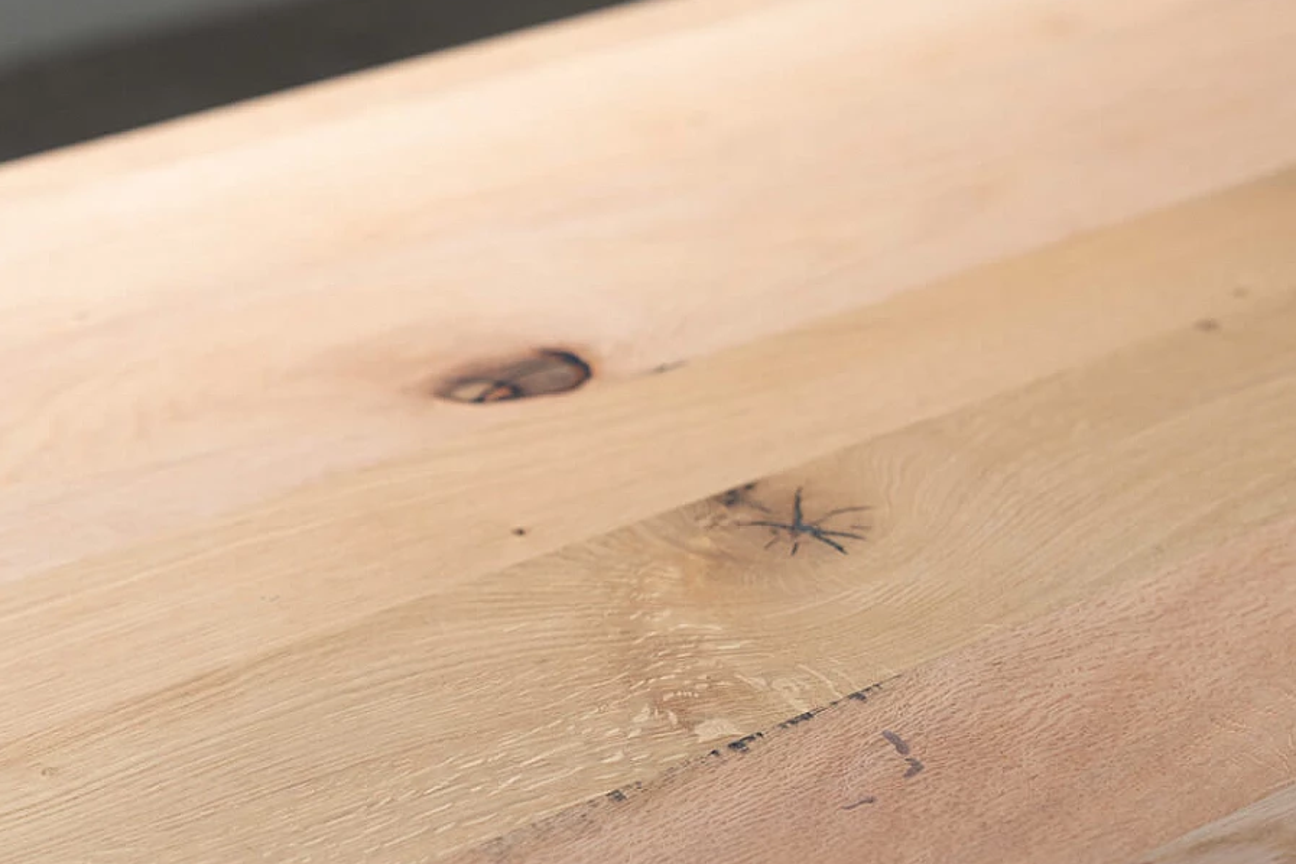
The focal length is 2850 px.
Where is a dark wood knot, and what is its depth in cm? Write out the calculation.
Pixel: (519, 377)
Edge pixels: (435, 392), (587, 366)
Span in pixels = √((587 − 435)² + (392 − 366)²) = 154 px
Real span ≈ 5.7 cm
Depth = focal length × real span ÷ span in pixels = 2850 × 5.7 ÷ 154 = 105.5 cm
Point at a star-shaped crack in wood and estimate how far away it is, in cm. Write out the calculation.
Pixel: (808, 528)
Edge pixels: (739, 523), (863, 533)
Span in pixels = √((863 − 739)² + (533 − 523)²) = 124 px
Real span ≈ 4.2 cm
Depth = focal length × real span ÷ span in pixels = 2850 × 4.2 ÷ 124 = 96.5 cm
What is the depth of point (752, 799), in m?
0.856
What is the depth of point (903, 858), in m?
0.835
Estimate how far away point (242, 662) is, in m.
0.910
